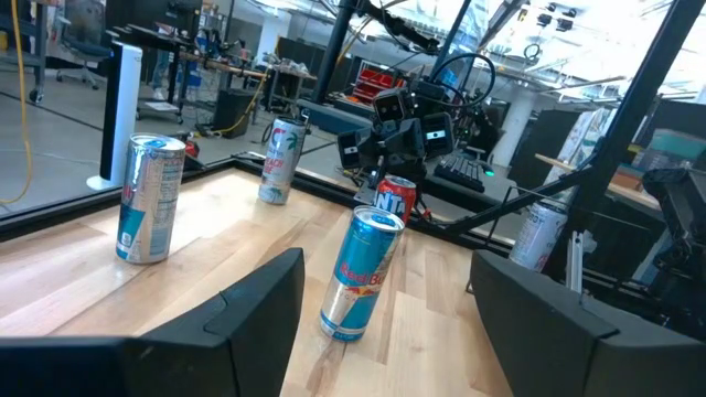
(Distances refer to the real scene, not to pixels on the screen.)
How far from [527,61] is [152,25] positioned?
13.666ft

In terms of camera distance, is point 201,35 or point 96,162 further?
point 201,35

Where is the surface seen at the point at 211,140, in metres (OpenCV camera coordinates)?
(-1.450, -0.612, 3.562)

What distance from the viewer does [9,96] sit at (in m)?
3.191

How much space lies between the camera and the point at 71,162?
2400 mm

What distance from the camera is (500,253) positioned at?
741 millimetres

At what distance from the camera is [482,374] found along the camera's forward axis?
37.2 cm

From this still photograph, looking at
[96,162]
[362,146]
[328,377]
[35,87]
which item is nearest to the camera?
[328,377]

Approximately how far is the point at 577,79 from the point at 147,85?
15.842ft

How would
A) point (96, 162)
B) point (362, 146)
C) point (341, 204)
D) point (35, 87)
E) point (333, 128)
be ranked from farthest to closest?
1. point (35, 87)
2. point (96, 162)
3. point (333, 128)
4. point (341, 204)
5. point (362, 146)

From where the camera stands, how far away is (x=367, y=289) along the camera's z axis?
14.03 inches

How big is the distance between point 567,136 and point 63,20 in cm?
497.8

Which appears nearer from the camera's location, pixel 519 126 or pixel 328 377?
pixel 328 377

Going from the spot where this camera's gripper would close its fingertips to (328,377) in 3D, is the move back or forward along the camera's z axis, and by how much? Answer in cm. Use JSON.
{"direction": "forward", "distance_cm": 20.4}

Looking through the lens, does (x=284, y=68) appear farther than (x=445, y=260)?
Yes

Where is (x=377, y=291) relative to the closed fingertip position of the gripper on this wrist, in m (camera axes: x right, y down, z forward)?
(0.012, 0.073, 0.255)

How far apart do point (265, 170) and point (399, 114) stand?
266 millimetres

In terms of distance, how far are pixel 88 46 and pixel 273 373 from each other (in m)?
4.886

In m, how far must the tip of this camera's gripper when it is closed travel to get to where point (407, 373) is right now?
0.280

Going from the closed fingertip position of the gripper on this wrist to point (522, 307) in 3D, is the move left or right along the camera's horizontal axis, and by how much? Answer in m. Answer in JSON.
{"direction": "right", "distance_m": 0.027}

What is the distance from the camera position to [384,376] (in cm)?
33.2

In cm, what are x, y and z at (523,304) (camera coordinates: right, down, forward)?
(3.7, 2.3, 8.0)

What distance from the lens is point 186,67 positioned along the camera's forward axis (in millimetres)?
3864

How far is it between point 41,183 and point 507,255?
2519mm

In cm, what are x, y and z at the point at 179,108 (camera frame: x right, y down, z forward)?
(-197.2, -103.8, 395.7)

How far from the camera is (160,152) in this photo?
356mm

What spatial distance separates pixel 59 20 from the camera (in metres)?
3.653
